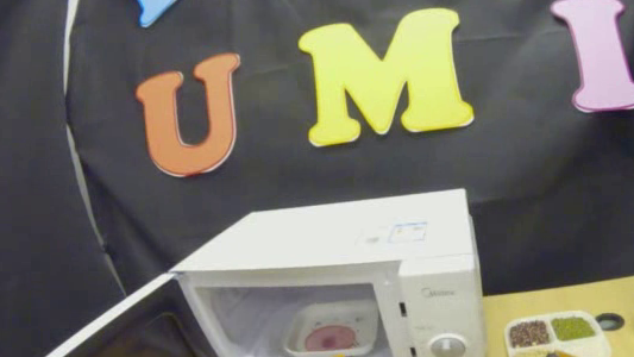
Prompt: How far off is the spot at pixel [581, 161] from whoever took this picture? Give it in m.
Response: 0.674

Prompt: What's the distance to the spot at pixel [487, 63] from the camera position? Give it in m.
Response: 0.735

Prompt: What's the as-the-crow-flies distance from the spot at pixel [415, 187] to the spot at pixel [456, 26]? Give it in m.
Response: 0.430

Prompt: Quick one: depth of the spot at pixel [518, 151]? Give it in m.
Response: 0.732

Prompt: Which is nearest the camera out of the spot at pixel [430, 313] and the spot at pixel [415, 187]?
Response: spot at pixel [430, 313]

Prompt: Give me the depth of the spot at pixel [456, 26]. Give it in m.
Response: 0.749

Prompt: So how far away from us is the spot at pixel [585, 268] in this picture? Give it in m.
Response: 0.702

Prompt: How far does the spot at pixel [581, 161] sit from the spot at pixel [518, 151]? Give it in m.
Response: 0.147

